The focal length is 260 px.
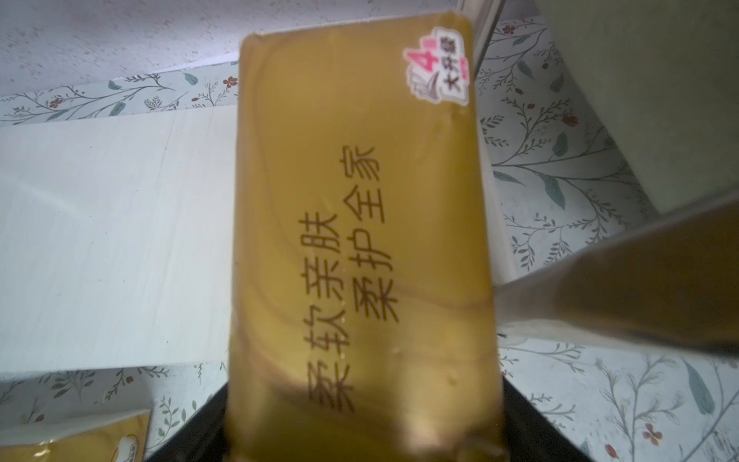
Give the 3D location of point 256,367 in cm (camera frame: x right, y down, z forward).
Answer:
(-2.6, 3.1, 6.1)

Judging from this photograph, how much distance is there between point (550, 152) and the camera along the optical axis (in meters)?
0.274

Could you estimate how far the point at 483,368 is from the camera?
0.062 m

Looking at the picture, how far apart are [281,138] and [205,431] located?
71 millimetres

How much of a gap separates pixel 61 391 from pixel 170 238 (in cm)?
17.6

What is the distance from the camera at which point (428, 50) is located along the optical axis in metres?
0.078

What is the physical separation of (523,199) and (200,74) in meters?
0.428

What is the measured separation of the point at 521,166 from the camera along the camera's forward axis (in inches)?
10.68

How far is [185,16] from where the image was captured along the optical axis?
0.338m

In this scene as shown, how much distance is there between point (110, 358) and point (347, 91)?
0.719 ft

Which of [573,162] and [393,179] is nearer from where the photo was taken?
[393,179]

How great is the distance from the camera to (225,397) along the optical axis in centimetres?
7.0

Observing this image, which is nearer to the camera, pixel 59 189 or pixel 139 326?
pixel 139 326

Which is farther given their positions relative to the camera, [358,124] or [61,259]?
[61,259]

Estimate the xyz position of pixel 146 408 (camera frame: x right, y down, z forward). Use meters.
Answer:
(-0.185, 0.142, 0.217)

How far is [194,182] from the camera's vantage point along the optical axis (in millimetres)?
212

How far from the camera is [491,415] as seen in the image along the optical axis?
2.42 inches
